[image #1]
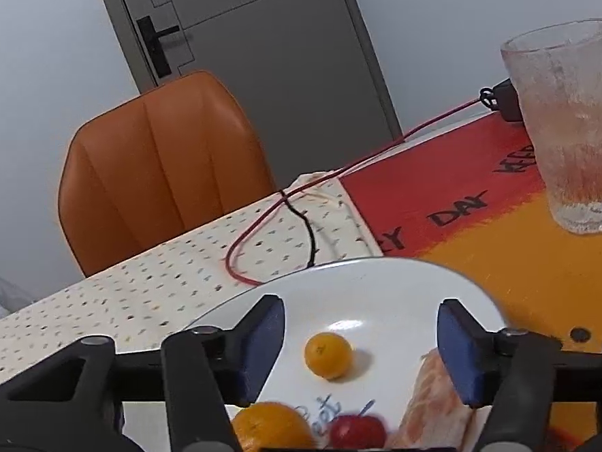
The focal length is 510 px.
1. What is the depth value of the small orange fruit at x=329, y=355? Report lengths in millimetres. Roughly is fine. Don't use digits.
two hundred fifty-five millimetres
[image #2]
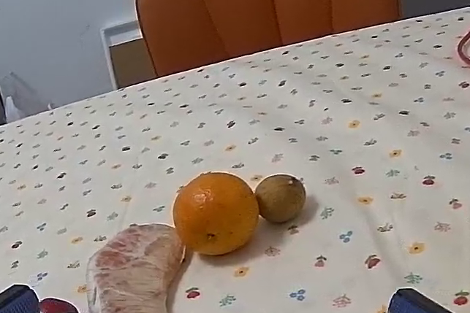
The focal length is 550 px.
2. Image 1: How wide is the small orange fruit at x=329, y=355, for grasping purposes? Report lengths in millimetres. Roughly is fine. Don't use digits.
twenty-seven millimetres
